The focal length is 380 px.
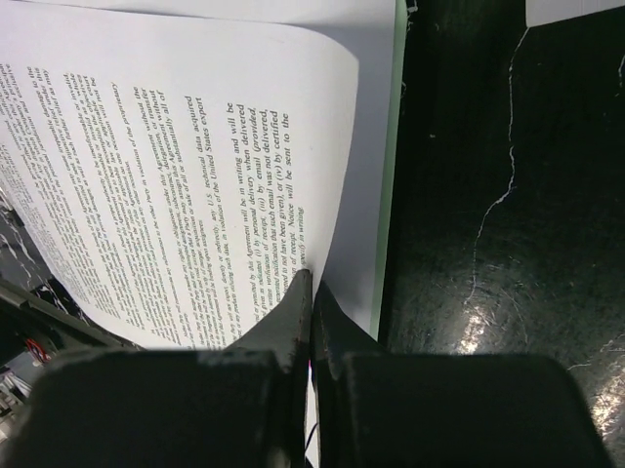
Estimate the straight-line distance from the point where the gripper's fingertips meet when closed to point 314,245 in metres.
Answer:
0.02

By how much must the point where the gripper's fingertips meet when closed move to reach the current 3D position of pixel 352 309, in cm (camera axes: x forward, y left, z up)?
(2.7, -1.8, -1.4)

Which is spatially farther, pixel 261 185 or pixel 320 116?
pixel 261 185

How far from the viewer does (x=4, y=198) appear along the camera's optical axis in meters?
0.32

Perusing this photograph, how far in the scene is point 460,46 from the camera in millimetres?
105

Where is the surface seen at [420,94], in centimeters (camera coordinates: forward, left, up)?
(11.7, -3.2, 4.4)

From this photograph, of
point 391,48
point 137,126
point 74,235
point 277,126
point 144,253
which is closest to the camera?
point 391,48

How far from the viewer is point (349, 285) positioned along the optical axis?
0.555 feet

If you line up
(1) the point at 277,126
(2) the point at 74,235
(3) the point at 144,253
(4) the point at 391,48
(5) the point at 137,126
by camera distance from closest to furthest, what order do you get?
1. (4) the point at 391,48
2. (1) the point at 277,126
3. (5) the point at 137,126
4. (3) the point at 144,253
5. (2) the point at 74,235

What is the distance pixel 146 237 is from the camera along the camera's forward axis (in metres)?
0.23

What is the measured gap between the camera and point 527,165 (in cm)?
11.2

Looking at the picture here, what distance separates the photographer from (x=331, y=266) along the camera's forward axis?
16.7 cm

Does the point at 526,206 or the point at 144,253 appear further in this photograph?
the point at 144,253

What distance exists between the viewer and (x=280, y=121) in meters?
0.14

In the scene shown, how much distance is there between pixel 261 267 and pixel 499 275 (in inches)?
4.14

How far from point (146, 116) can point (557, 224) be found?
16.8cm

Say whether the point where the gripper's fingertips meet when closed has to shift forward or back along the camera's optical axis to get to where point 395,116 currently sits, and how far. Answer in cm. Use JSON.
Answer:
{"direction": "back", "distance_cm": 2.6}

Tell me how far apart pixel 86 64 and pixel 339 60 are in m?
0.13

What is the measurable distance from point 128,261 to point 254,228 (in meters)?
0.13

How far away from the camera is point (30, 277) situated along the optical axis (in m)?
0.39

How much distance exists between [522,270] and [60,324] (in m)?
0.47

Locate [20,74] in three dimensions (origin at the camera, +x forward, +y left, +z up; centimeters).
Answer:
(20.2, 15.8, 8.7)

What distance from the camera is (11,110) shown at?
0.748ft

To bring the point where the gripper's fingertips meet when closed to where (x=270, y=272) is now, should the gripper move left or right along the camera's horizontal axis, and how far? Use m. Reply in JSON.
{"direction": "left", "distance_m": 0.020}

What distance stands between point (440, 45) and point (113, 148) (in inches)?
6.71

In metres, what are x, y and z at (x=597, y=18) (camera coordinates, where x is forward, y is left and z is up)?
(0.089, -0.066, 0.052)

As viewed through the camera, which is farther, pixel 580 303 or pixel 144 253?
pixel 144 253
